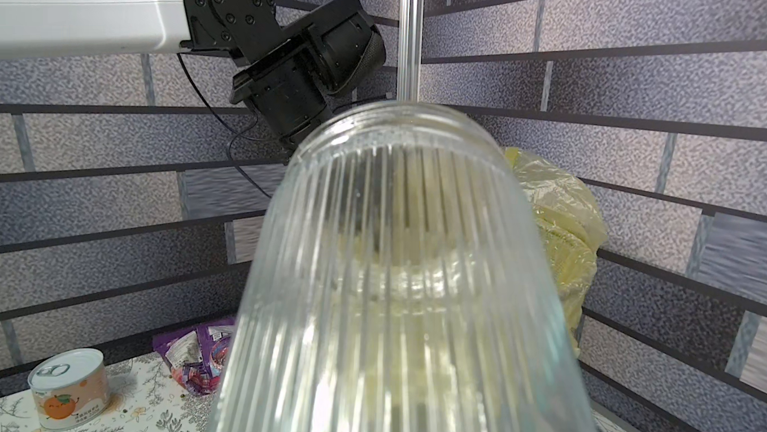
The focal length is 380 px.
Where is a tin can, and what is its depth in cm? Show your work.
Position in the image: (70, 386)
Edge pixels: (61, 353), (81, 423)
Size in pixels = sqrt((81 - 61)^2 + (423 - 353)^2) = 73 px
Physical size ≈ 9.2 cm
Depth = focal length * physical size / size in pixels = 380 * 9.2 / 73 = 47.9 cm
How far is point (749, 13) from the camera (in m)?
0.41
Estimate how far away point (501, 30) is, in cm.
64.7
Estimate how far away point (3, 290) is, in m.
0.53
